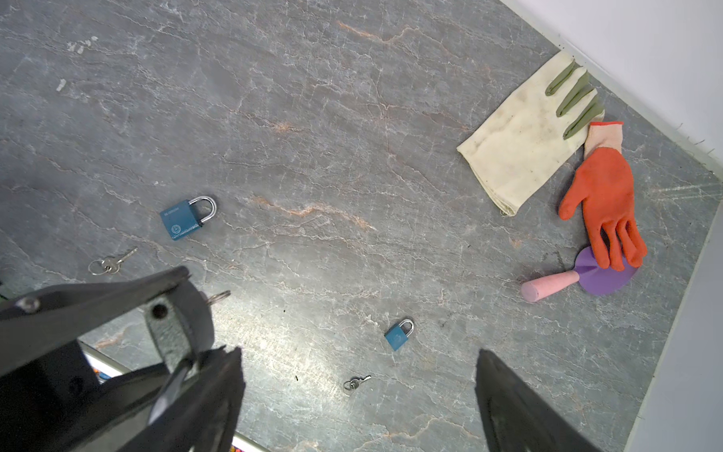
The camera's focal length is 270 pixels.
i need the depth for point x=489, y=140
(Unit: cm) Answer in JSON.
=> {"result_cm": 40.0}
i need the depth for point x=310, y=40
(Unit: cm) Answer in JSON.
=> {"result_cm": 37.5}
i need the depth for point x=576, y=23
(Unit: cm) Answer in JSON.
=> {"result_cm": 42.5}
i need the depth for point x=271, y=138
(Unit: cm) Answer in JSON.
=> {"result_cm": 36.4}
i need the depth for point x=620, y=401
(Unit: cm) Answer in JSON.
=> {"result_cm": 43.9}
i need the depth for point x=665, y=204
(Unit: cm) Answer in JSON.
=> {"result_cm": 46.3}
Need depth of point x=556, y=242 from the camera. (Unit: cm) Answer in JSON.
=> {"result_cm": 42.6}
